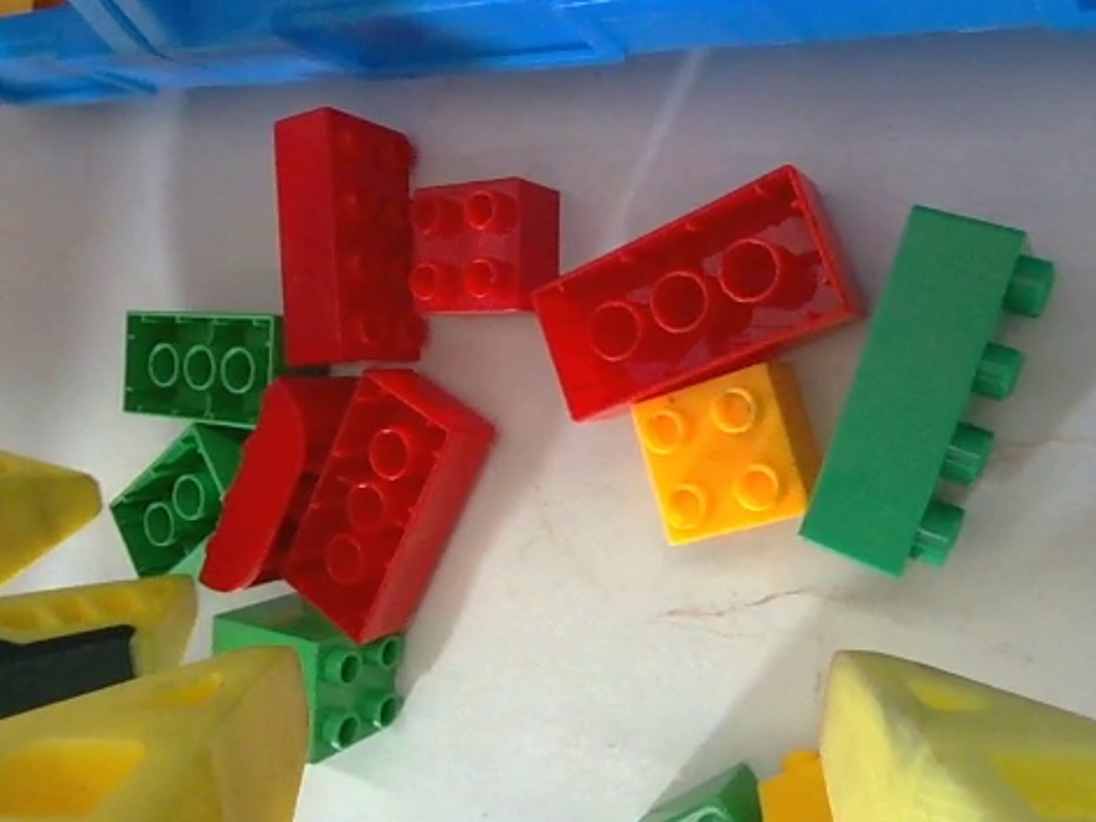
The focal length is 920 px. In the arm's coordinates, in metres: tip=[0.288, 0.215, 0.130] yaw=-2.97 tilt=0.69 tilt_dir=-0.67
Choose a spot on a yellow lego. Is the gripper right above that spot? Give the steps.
Yellow lego: pixel (730, 446)
Spot straight below the gripper: (827, 537)
Offset right in the picture ~ -0.015 m
Offset up in the picture ~ 0.020 m
Picture right, in the arm's axes = (cos(yaw), sin(yaw)) = (cos(-2.97), sin(-2.97)) = (-0.985, -0.171)
Picture up, in the arm's axes = (-sin(yaw), cos(yaw)) = (0.171, -0.985)
Move = offset right * picture right + offset up * picture up = -0.015 * (-0.985, -0.171) + 0.020 * (0.171, -0.985) = (0.018, -0.017) m
Target = tip + move = (0.288, 0.215) + (0.018, -0.017) = (0.306, 0.198) m
Distance to move = sqrt(0.018**2 + (-0.017)**2) = 0.025 m
Lined up (within 0.02 m)? 0.025 >= 0.02, so no
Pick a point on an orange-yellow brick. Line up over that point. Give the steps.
Orange-yellow brick: pixel (797, 809)
Spot straight below the gripper: (827, 537)
Offset right in the picture ~ -0.002 m
Offset up in the picture ~ -0.052 m
Picture right, in the arm's axes = (cos(yaw), sin(yaw)) = (cos(-2.97), sin(-2.97)) = (-0.985, -0.171)
Picture up, in the arm's axes = (-sin(yaw), cos(yaw)) = (0.171, -0.985)
Move = offset right * picture right + offset up * picture up = -0.002 * (-0.985, -0.171) + (-0.052) * (0.171, -0.985) = (-0.007, 0.052) m
Target = tip + move = (0.288, 0.215) + (-0.007, 0.052) = (0.281, 0.267) m
Distance to move = sqrt((-0.007)**2 + 0.052**2) = 0.052 m
Lined up before the move (within 0.02 m)? 0.052 >= 0.02, so no
